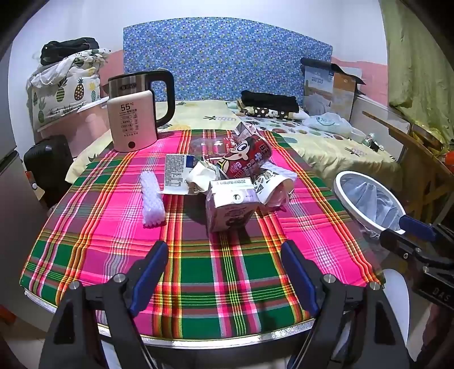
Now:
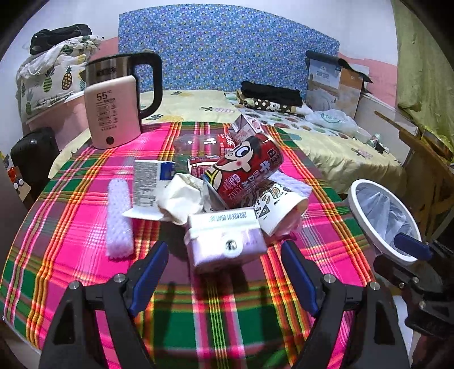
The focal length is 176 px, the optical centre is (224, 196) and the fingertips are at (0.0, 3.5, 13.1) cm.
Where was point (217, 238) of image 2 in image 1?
[228, 193]
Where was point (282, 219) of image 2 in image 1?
[272, 192]
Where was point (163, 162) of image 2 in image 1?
[188, 155]
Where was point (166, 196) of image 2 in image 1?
[192, 175]
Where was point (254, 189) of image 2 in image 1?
[251, 174]
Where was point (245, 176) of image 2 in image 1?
[244, 163]
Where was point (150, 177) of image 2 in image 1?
[179, 165]
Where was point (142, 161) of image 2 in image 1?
[172, 154]
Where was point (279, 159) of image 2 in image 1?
[268, 152]
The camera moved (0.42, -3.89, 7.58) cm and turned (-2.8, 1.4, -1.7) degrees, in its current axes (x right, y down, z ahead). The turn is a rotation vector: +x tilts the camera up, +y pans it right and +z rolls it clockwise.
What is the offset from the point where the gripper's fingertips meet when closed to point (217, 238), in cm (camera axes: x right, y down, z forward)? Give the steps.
In image 1: (228, 193)
Lens distortion: small
With the camera's turn undone = (228, 193) rotated by (2.8, -1.4, 1.7) degrees = (224, 184)
Disparity in y = 184 - 238 = -54 px
Pixels from centre = 184 - 196 = -12 px
Depth = (focal length * move down - pixels from centre * move ahead) / disparity = (176 * (-3.89) - (-12) * 7.58) / (-54) = (-684.64 - (-90.96)) / (-54) = -593.68 / (-54) = 11.0 cm
Right of the camera = (x - centre x) * depth / focal length = (217 - 224) * 11.0 / 176 = -0.4 cm
Down from the camera = (y - centre y) * depth / focal length = (238 - 196) * 11.0 / 176 = 2.6 cm
From the fingertips = (right, down, depth) - fingertips = (-0.4, 2.6, 11.0) - (0.0, 3.5, 13.1) = (-0.4, -0.9, -2.1) cm
If I closed now, would that point be between the fingertips? maybe
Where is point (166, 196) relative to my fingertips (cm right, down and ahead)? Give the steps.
In image 1: (192, 175)
Lens distortion: small
With the camera's turn undone = (192, 175) rotated by (2.8, -1.4, 1.7) degrees = (188, 165)
Disparity in y = 165 - 196 = -31 px
Pixels from centre = 165 - 196 = -31 px
Depth = (focal length * move down - pixels from centre * move ahead) / disparity = (176 * (-3.89) - (-31) * 7.58) / (-31) = (-684.64 - (-234.98)) / (-31) = -449.66 / (-31) = 14.5 cm
Right of the camera: about -5.0 cm
Down from the camera: about 0.0 cm
From the fingertips = (right, down, depth) - fingertips = (-5.0, 0.0, 14.5) - (0.0, 3.5, 13.1) = (-5.0, -3.5, 1.4) cm
If I closed now, would that point be between the fingertips? no
